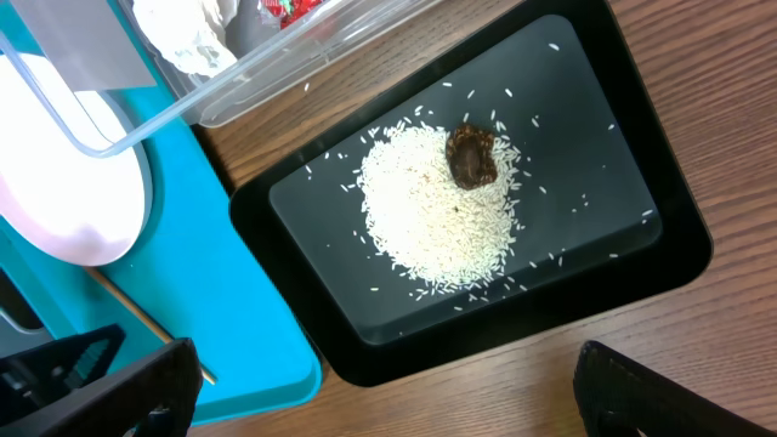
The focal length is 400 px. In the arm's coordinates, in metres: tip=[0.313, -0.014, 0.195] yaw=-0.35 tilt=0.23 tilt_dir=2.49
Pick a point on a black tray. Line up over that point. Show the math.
Black tray: at (549, 52)
Going straight down, the gripper lands at: (448, 169)
Offset right in the image ≈ 0.057 m
Offset up in the image ≈ 0.075 m
Image right, in the arm's axes = (cos(yaw), sin(yaw)) = (cos(-0.35), sin(-0.35)) = (0.939, -0.343)
Image up, in the arm's axes = (-sin(yaw), cos(yaw)) = (0.343, 0.939)
Move = offset right · image right + offset up · image up = 0.057 · (0.939, -0.343) + 0.075 · (0.343, 0.939) = (0.079, 0.051) m
Target = tip + move = (0.313, -0.014) + (0.079, 0.051) = (0.392, 0.037) m
Length of the move = √(0.079² + 0.051²) = 0.094 m
Lined up already (within 0.02 m)? 0.094 ≥ 0.02, so no
